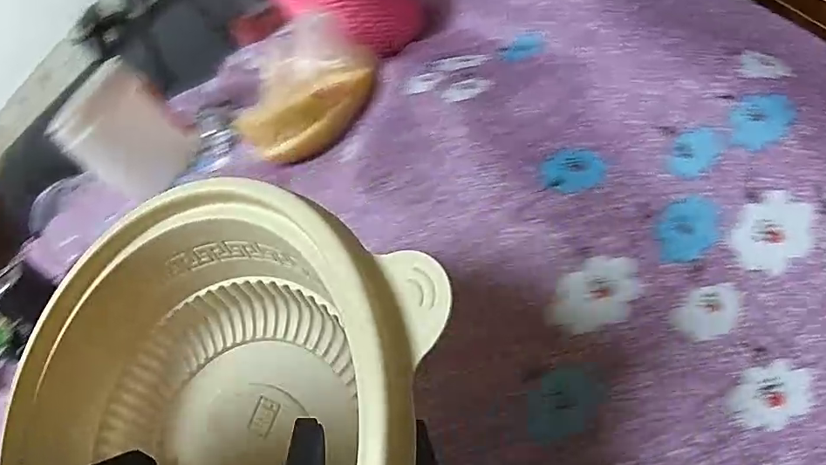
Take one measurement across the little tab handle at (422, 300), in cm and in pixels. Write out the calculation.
Physical span: about 1.0 cm
Edges: (400, 309), (451, 290)
Span in pixels = sqrt((451 - 400)^2 + (309 - 290)^2) = 54 px
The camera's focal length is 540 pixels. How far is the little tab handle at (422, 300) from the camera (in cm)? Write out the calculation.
Depth = focal length * physical span / span in pixels = 540 * 1.0 / 54 = 10.0 cm
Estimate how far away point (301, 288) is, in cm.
15.1
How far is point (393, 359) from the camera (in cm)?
9.0
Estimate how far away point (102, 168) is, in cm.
38.0
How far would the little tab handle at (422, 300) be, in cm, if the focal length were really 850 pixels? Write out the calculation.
Depth = focal length * physical span / span in pixels = 850 * 1.0 / 54 = 15.7 cm
